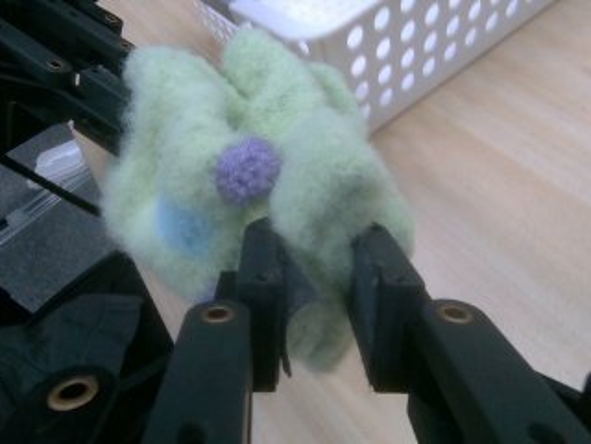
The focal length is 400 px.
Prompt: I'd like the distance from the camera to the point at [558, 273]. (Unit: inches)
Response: Approximately 6.8 inches.

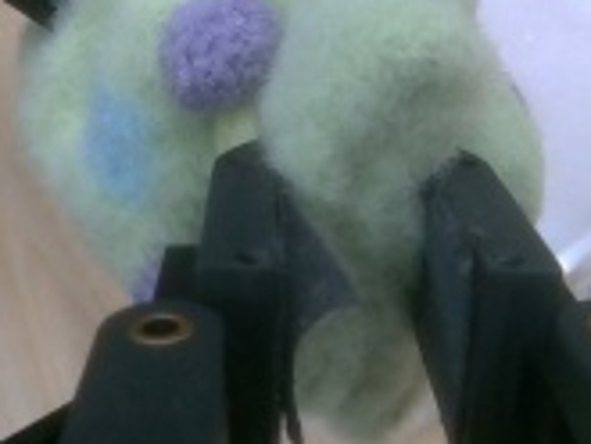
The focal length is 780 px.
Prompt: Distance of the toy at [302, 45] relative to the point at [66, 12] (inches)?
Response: 2.7 inches or so.

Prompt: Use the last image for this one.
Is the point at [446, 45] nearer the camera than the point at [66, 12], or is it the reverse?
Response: the point at [446, 45]

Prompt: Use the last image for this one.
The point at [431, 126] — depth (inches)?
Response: The camera is 3.6 inches from the point at [431, 126].

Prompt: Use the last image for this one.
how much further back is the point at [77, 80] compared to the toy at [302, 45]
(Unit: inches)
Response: Approximately 1.7 inches.

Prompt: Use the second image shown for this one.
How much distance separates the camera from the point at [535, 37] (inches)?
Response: 11.8 inches, roughly.

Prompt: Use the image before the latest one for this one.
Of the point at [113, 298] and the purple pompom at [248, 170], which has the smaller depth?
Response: The purple pompom at [248, 170].

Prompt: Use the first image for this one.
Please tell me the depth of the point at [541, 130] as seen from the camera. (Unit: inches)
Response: 8.2 inches from the camera.

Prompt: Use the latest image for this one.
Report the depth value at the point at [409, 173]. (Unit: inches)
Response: Its depth is about 3.6 inches.

